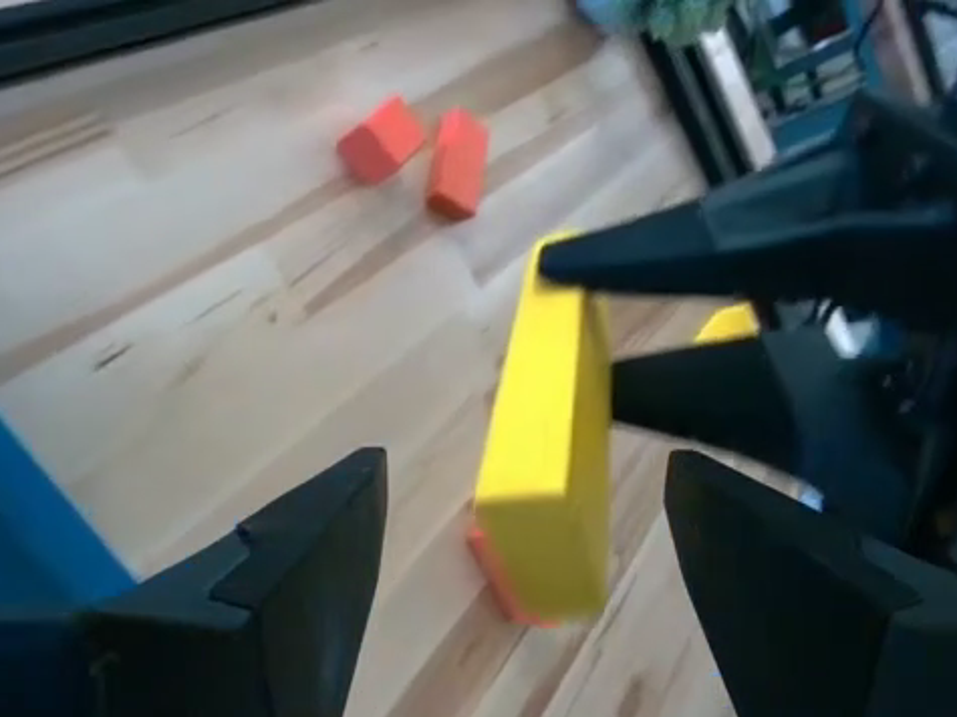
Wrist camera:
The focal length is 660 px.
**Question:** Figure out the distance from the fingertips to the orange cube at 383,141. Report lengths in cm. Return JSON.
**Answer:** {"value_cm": 27.1}

